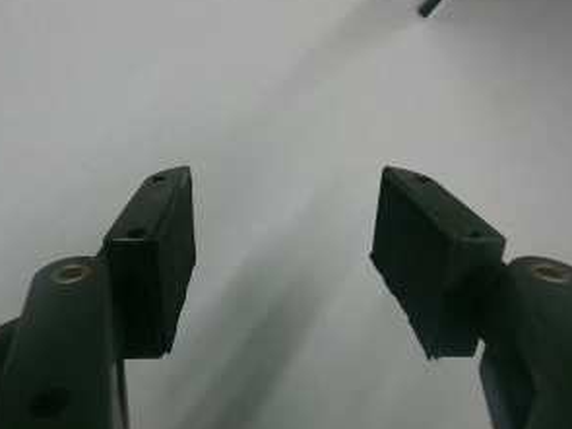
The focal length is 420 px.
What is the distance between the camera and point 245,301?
0.127m

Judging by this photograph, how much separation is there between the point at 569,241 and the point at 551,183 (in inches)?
0.95

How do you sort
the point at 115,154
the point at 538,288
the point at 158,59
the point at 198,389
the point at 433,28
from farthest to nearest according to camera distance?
the point at 433,28 → the point at 158,59 → the point at 115,154 → the point at 198,389 → the point at 538,288

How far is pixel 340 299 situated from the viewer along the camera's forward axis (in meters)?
0.132

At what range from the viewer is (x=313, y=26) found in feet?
0.617

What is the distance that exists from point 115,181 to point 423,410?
4.68 inches

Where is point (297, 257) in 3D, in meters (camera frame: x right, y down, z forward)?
(0.004, 0.014, 0.136)

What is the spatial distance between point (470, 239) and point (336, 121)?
3.82 inches

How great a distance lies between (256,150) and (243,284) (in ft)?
0.167

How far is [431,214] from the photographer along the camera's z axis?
0.086 m

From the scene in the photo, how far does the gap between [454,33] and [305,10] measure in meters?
0.070

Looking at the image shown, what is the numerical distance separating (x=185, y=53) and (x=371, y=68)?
0.078 metres

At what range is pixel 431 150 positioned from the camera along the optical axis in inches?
6.49

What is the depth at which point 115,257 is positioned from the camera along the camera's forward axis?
0.073 m

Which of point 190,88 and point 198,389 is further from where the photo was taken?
point 190,88

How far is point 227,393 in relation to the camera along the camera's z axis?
4.52 inches

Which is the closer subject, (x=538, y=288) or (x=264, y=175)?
(x=538, y=288)

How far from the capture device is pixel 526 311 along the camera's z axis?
0.067 metres

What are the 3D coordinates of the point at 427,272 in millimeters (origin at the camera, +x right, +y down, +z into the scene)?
(28, 12, 87)

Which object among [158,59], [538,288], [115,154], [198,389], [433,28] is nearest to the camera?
[538,288]

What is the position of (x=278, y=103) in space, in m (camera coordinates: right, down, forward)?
(-0.003, -0.043, 0.165)

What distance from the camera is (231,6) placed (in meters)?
0.185

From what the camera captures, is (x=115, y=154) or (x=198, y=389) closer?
(x=198, y=389)
